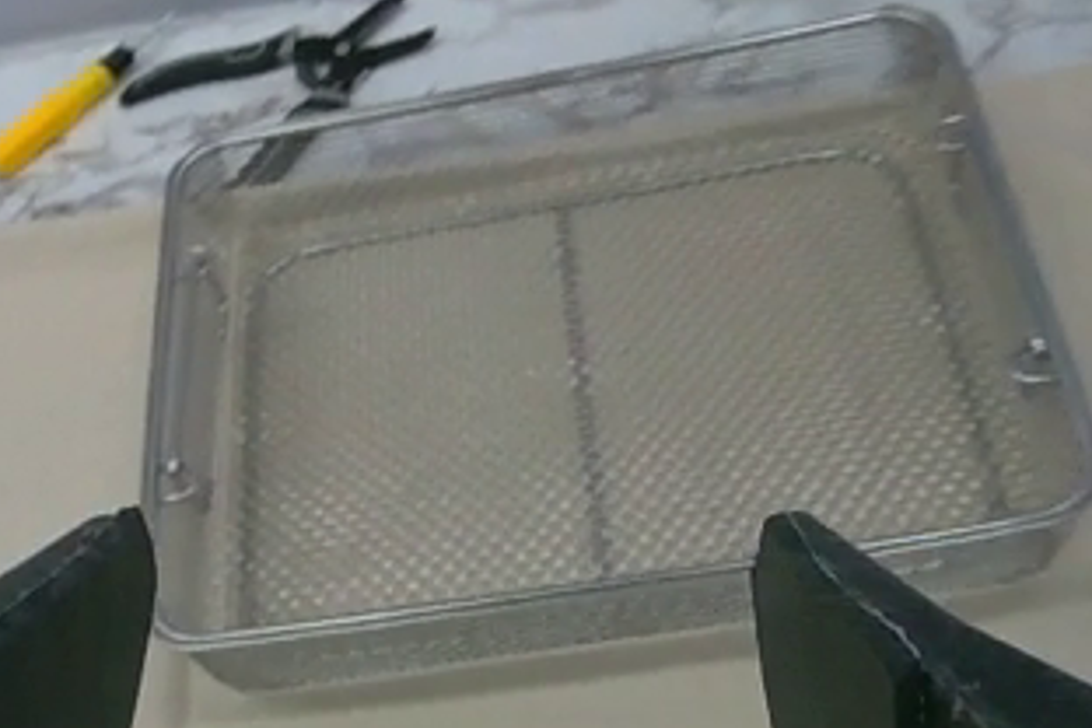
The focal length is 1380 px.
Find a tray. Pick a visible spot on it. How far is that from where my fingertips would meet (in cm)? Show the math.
Where the fingertips would meet: at (447, 551), depth ≈ 14.9 cm
Tray: at (502, 369), depth ≈ 60.9 cm
Ahead = object depth − fingertip depth = 60.9 − 14.9 = 46.0 cm
Right of the fingertips ≈ 0.6 cm
Down from the fingertips ≈ -2.0 cm
Total distance = √(ahead² + right² + down²) = √(46.0² + 0.6² + (-2.0)²) = 46.0 cm
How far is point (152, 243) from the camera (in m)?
0.689
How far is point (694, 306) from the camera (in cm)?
60.6
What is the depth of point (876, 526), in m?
0.535
